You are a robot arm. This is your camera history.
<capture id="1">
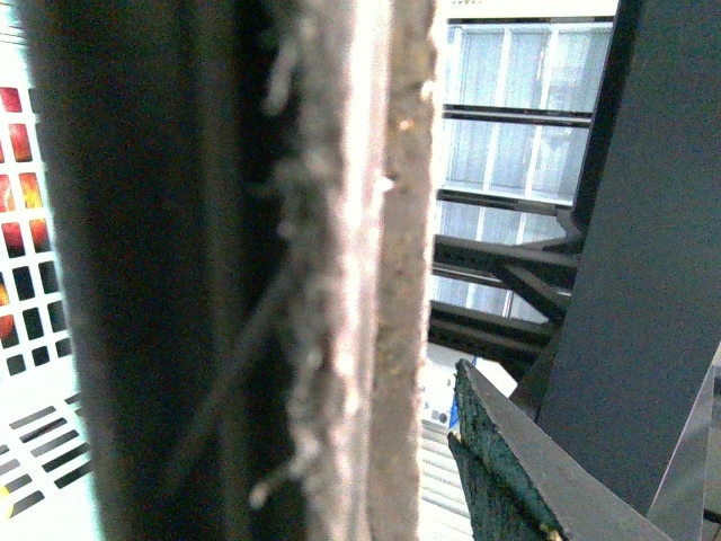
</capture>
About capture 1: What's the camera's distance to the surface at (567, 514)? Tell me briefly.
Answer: 2.3 inches.
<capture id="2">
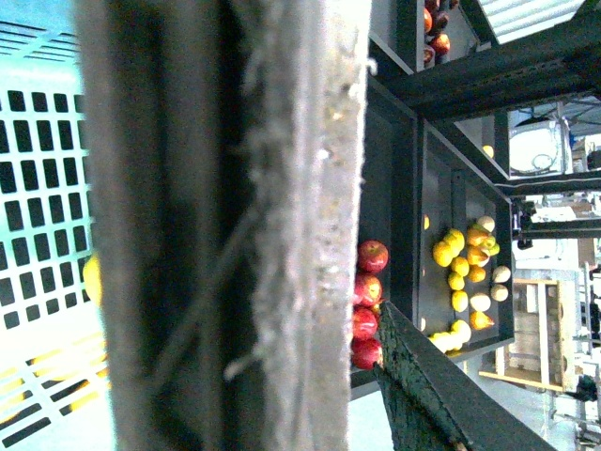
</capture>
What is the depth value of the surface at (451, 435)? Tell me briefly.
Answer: About 2.5 inches.
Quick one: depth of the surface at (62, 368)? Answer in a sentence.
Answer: It's roughly 11.2 inches from the lens.
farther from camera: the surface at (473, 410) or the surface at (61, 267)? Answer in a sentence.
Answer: The surface at (61, 267) sits farther back.
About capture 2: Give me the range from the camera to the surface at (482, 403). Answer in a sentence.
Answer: The camera is 2.6 inches from the surface at (482, 403).
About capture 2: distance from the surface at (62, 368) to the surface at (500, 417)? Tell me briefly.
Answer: Roughly 12.5 inches in a straight line.
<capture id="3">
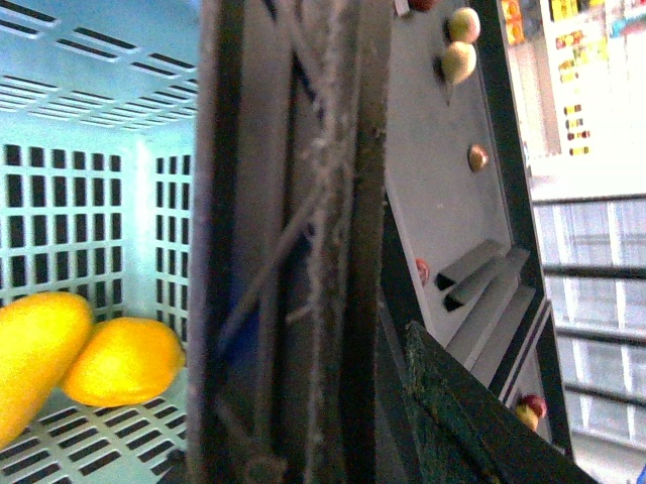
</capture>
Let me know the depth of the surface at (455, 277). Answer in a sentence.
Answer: That's 36.6 inches.
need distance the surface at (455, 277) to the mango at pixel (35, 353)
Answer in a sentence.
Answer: That's roughly 32.9 inches.
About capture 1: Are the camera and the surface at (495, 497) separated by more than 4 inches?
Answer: nope
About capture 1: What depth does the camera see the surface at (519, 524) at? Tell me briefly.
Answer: Close to 2.6 inches.
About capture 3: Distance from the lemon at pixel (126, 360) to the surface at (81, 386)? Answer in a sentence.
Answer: That's roughly 1.3 inches.
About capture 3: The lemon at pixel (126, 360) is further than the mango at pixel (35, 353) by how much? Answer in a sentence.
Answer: Depth difference is 1.6 inches.
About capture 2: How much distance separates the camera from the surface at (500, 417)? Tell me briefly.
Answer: Approximately 2.5 inches.
